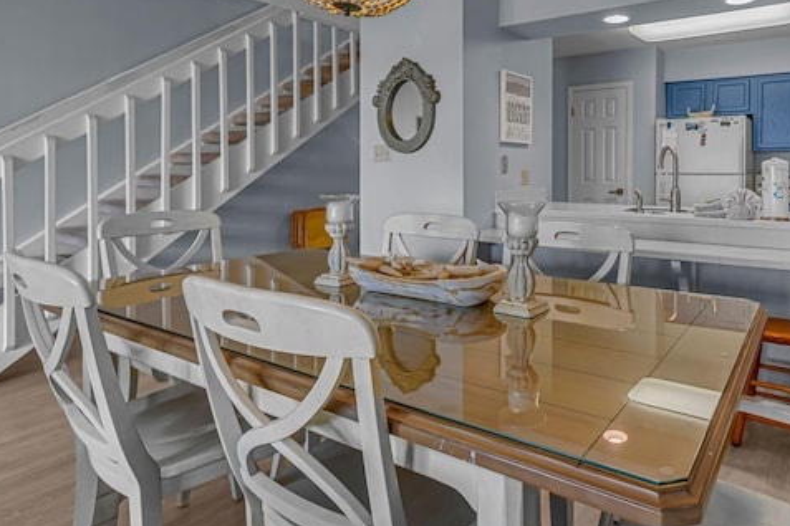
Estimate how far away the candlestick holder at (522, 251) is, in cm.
144.0
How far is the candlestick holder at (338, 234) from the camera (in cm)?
182.0
